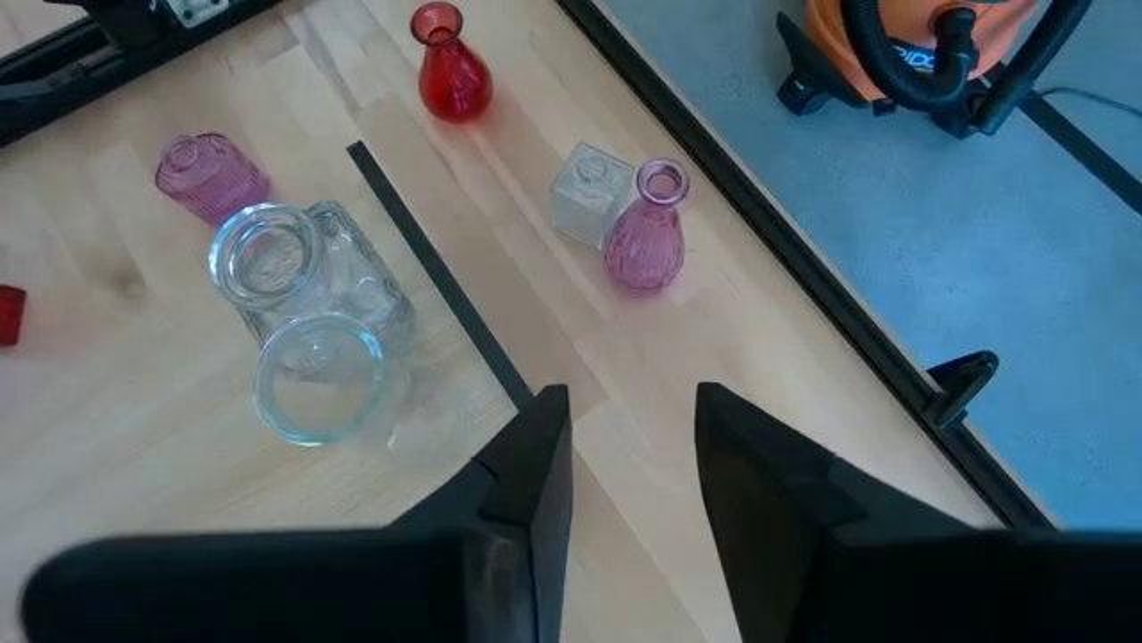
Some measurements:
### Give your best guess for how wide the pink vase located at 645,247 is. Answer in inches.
2 inches

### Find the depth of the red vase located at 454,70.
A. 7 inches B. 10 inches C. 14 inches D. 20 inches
D. 20 inches

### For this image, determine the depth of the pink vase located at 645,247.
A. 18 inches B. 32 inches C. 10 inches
A. 18 inches

